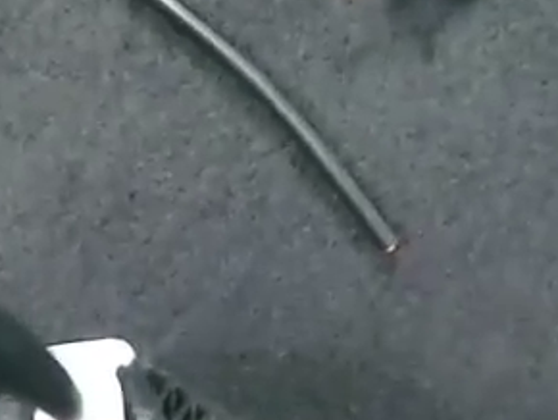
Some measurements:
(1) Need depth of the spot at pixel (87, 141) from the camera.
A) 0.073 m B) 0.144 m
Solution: B)
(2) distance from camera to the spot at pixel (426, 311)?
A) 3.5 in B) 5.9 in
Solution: B)
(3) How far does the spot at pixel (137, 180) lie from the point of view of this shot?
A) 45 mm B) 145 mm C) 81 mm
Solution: B)
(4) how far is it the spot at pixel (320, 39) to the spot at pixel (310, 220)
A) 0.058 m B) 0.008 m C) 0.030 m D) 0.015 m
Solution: C)
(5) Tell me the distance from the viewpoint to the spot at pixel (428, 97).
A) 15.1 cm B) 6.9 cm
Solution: A)
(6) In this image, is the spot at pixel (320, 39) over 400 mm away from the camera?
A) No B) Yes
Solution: A)
